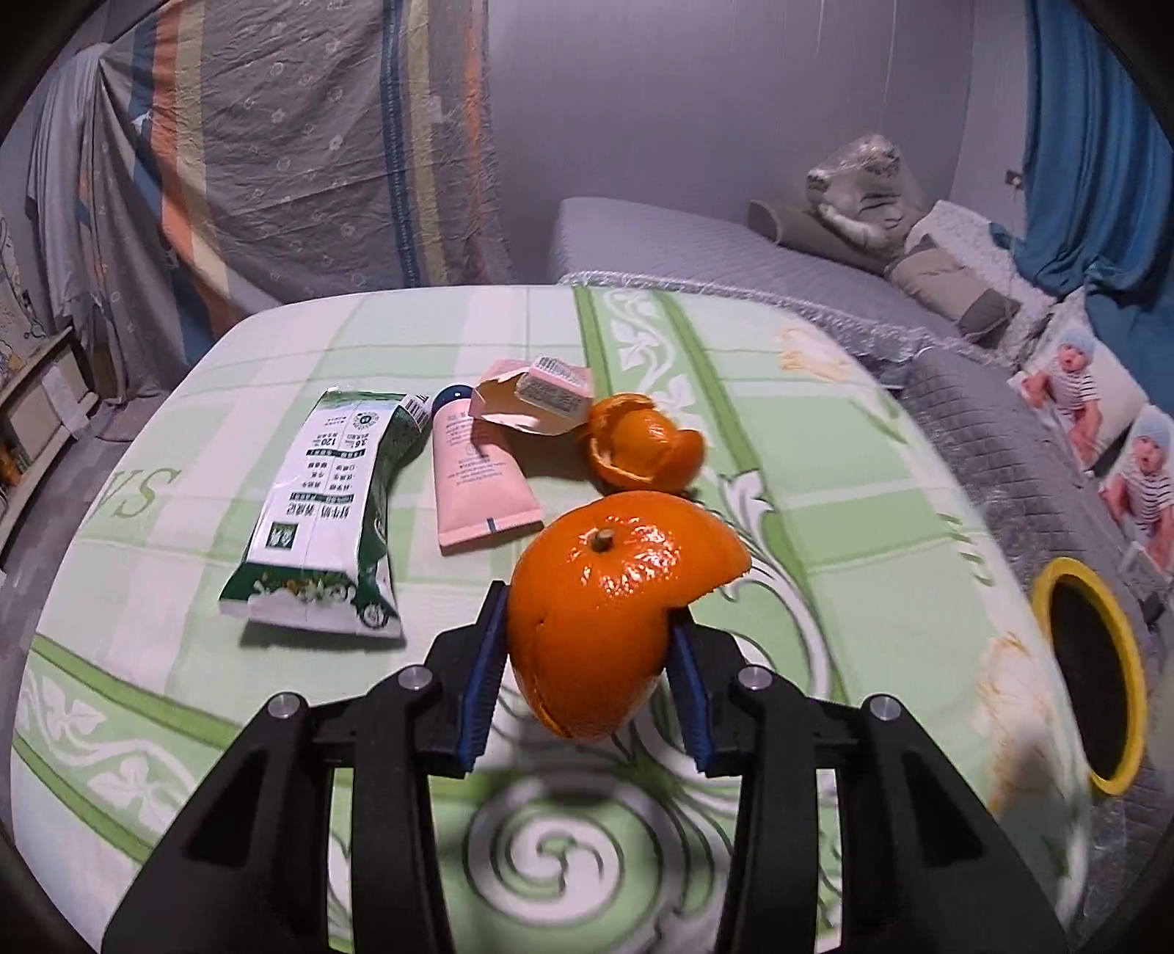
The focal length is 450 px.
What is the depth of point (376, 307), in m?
0.392
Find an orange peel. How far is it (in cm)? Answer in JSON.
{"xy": [602, 610], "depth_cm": 9.0}
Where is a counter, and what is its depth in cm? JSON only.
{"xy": [221, 412], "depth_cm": 27.0}
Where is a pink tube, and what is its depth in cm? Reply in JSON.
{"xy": [474, 478], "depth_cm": 22.3}
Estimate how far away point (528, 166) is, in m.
1.423
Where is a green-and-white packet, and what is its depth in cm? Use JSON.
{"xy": [327, 514], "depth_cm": 17.7}
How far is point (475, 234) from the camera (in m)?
1.153
